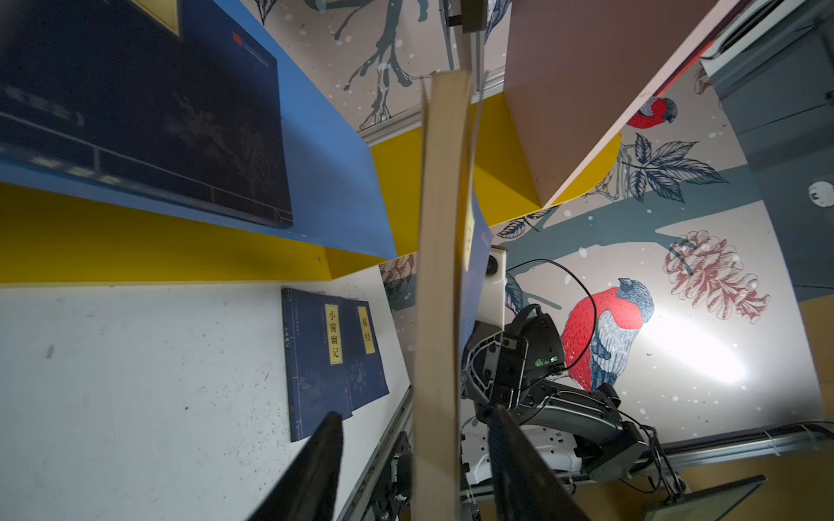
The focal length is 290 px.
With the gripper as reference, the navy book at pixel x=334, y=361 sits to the left.
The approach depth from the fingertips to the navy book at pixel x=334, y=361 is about 29.6 cm.
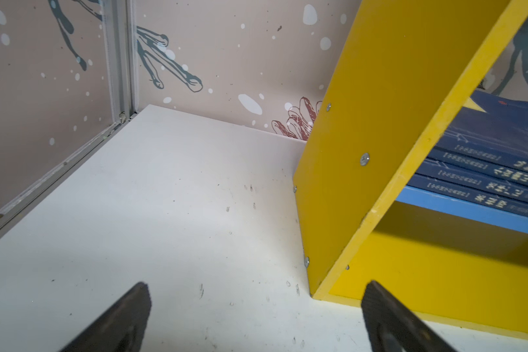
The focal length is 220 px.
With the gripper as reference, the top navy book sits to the right.
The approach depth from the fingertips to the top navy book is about 10.0 cm.
